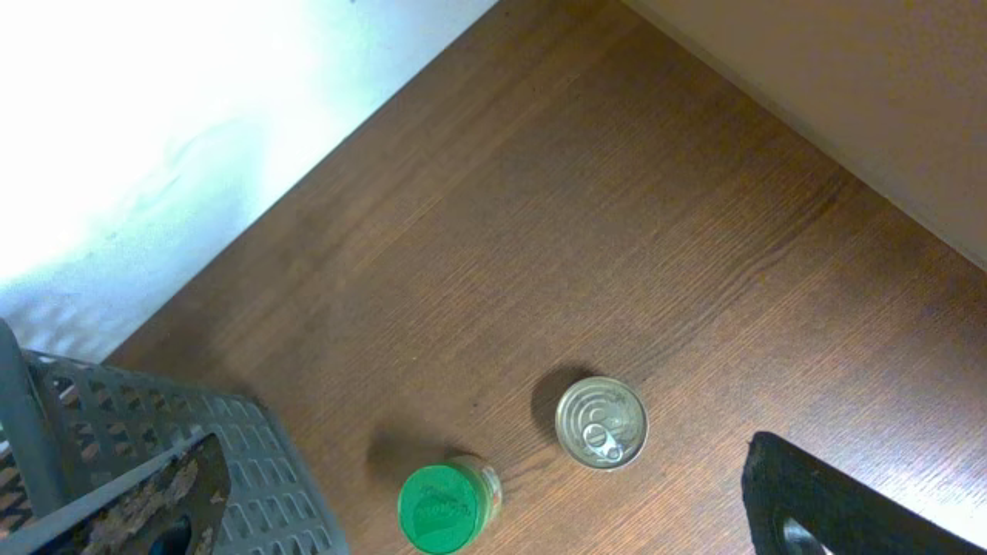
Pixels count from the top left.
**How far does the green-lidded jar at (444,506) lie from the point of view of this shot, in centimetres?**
roughly 37.9 centimetres

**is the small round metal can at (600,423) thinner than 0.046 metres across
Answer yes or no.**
no

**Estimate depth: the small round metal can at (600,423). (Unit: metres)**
roughly 0.416 metres

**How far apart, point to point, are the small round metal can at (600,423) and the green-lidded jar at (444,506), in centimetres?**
roughly 14.2 centimetres

